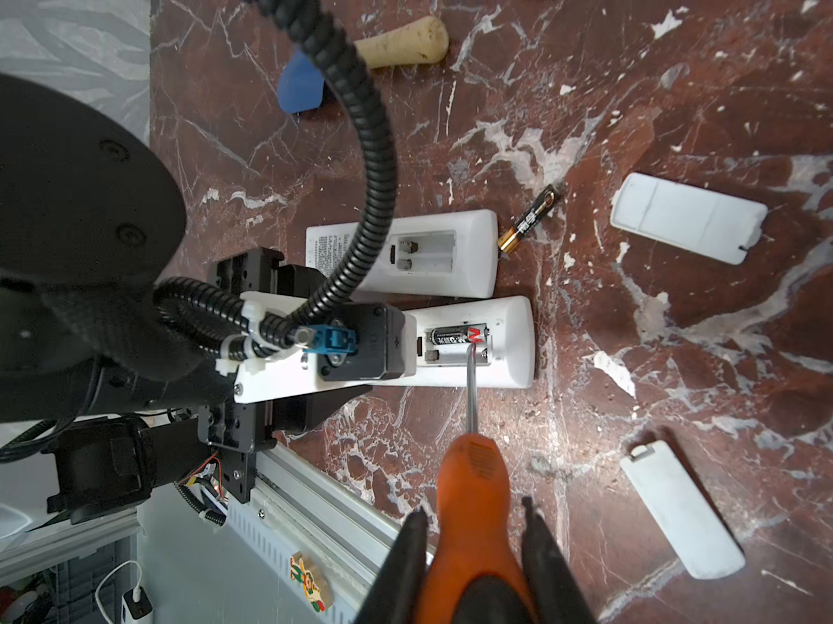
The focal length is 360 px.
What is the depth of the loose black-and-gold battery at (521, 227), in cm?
19.3
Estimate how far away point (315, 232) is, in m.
0.299
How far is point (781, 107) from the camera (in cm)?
15.0
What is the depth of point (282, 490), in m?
0.379
